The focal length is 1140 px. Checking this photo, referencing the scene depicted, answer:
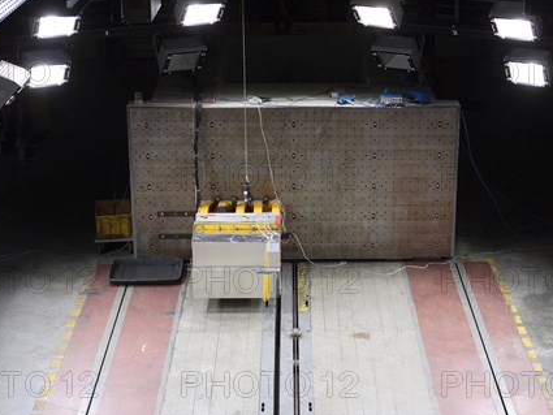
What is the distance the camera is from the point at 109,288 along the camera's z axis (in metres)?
12.6

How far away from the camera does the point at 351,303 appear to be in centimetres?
1215

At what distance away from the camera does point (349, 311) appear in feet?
39.3

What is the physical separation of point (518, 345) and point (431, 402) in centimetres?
150

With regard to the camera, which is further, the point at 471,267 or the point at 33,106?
the point at 33,106

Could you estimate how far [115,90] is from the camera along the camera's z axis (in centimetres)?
2041

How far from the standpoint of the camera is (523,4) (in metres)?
11.3

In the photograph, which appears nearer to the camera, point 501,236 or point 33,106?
point 501,236

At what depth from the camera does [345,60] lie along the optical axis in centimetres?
1560

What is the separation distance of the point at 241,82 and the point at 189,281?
3.04 metres

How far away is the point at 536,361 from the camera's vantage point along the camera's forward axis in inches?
431

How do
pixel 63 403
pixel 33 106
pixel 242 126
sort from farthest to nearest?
pixel 33 106 > pixel 242 126 > pixel 63 403

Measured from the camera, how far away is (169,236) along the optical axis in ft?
43.0

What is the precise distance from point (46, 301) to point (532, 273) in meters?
5.41

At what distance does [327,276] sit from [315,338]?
5.06 ft

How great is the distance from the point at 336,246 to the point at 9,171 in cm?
557

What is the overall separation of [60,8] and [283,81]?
4.65m

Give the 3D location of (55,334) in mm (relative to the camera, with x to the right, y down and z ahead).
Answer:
(-2243, 1294, 11609)

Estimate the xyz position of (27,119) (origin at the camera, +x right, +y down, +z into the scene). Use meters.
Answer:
(-3.80, -1.35, 17.53)

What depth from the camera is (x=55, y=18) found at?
1153 cm

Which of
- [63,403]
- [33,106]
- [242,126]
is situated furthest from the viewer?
[33,106]

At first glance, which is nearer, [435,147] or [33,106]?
[435,147]

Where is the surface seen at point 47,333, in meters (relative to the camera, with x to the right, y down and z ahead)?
(-2.33, 1.28, 11.63)
